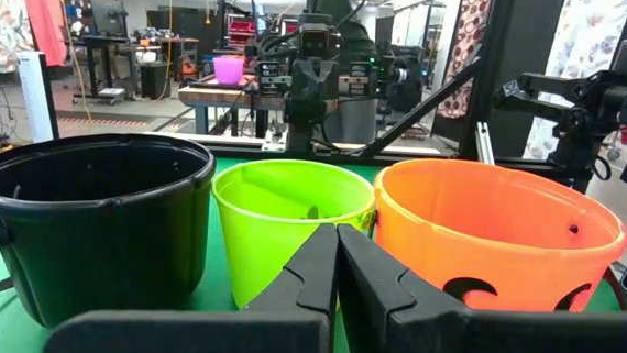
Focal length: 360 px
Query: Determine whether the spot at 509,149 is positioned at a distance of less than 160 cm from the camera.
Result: No.
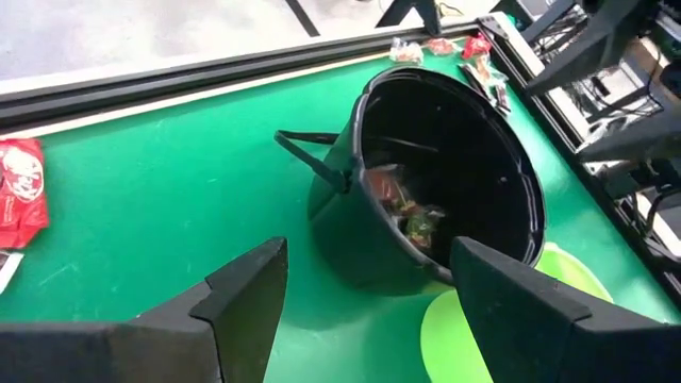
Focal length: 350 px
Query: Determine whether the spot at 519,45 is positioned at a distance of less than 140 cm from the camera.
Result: Yes.
